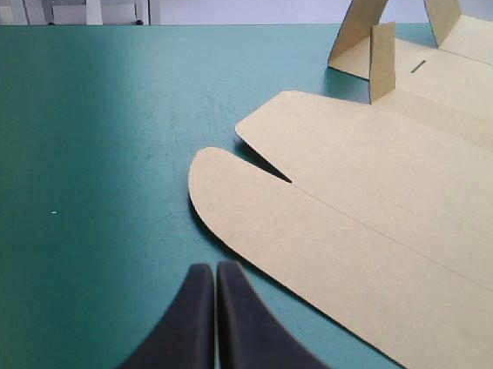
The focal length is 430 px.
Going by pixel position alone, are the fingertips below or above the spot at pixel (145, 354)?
Above.
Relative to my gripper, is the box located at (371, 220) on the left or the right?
Right.
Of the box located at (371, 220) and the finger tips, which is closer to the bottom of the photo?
The finger tips.
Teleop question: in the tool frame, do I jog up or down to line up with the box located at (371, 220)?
Down.
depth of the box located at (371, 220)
392 mm.
